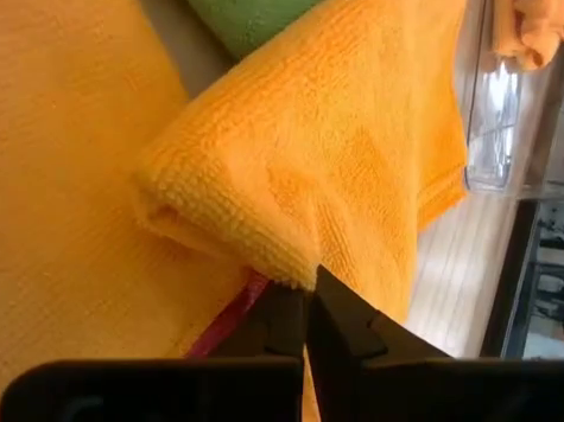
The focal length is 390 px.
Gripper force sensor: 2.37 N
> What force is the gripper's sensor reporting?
2.37 N
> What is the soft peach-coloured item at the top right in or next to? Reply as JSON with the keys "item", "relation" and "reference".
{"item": "peach-coloured item", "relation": "in or next to", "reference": "clear plastic container"}
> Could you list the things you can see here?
I can see orange fabric, something green, a clear plastic container, a pale surface, a bit of dark red and the black gripper.
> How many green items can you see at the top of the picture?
There is one green item at the top.
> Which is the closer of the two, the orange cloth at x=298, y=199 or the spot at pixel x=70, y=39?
Looks like the spot at pixel x=70, y=39.
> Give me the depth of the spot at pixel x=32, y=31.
It's 8.0 centimetres away.
